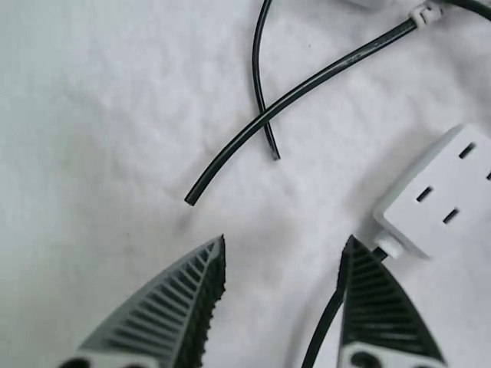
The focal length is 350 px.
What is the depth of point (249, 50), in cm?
16.9
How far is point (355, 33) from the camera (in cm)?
15.9
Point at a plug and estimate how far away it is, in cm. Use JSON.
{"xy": [437, 205], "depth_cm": 13.9}
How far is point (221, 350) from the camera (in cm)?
15.9
